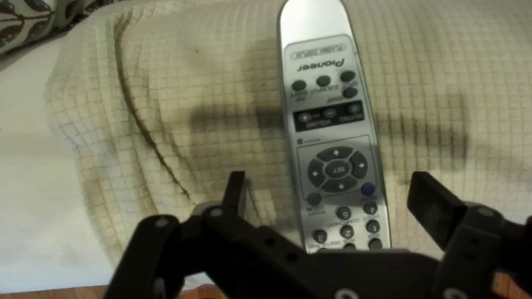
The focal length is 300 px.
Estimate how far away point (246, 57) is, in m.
0.179
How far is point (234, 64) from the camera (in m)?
0.178
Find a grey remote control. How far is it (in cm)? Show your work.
Position in the image: (328, 136)
Opposite edges: (286, 131), (372, 119)
Size in the image = √((372 − 286)² + (131 − 119)²) = 87 px
True size ≈ 4.3 cm
Distance = focal length × true size / size in the image = 300 × 4.3 / 87 = 14.8 cm
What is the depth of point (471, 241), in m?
0.091
